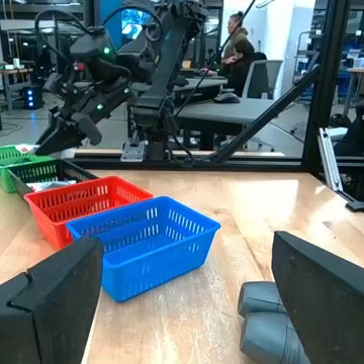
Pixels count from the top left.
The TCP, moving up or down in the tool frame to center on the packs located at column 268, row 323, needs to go 13.8 cm down.
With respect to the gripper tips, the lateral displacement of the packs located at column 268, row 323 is 8.0 cm right.
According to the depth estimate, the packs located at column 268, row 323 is 26.1 cm from the camera.
